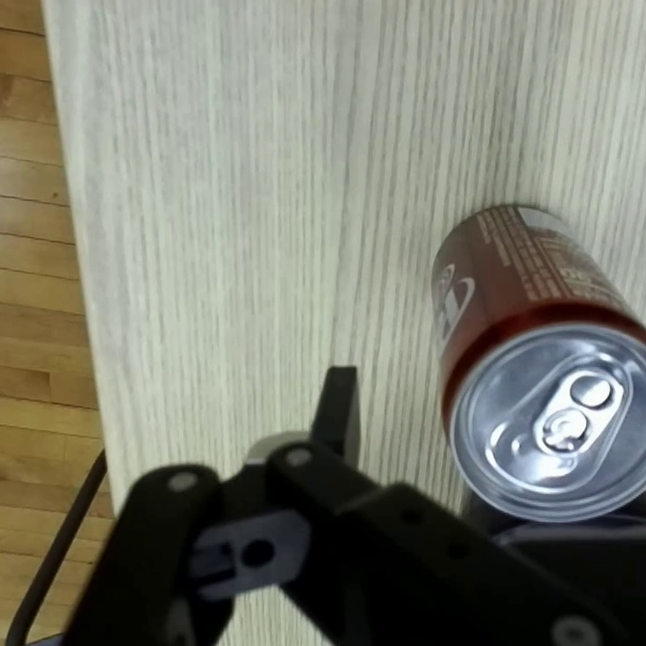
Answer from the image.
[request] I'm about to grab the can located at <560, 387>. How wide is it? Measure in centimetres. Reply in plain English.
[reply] From the image, the width of the can located at <560, 387> is estimated at 4.9 cm.
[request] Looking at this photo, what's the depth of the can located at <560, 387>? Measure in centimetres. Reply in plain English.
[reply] The estimated depth of the can located at <560, 387> from the camera is 14.8 cm.
